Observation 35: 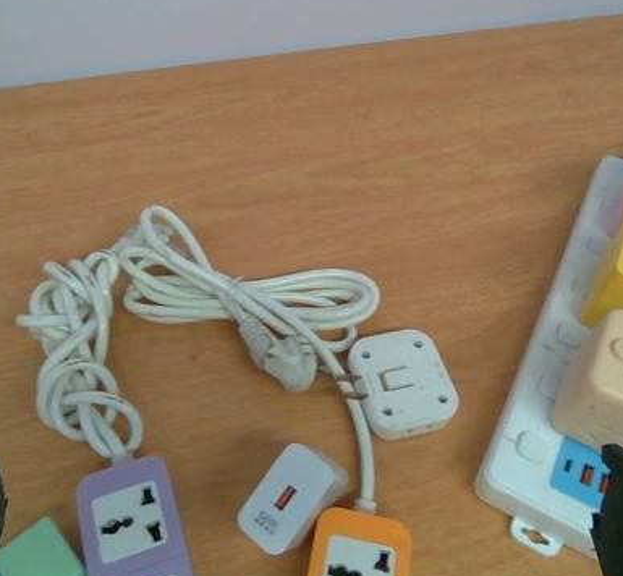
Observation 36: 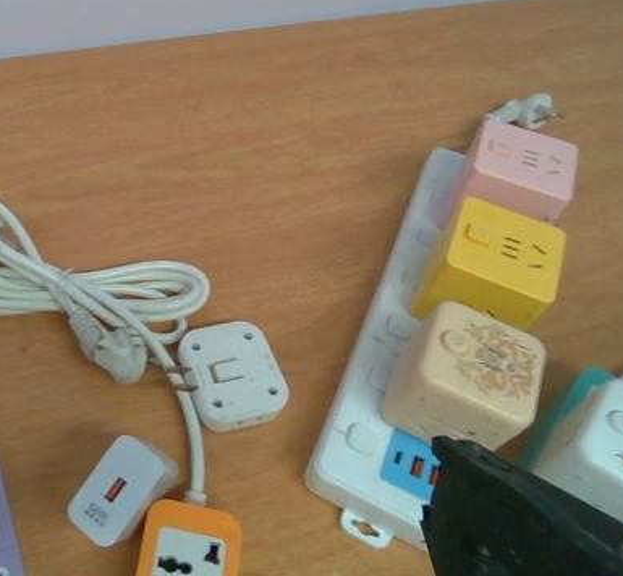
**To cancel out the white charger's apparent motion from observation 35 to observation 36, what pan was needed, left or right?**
left

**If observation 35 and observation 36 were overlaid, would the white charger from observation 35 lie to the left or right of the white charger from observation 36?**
right

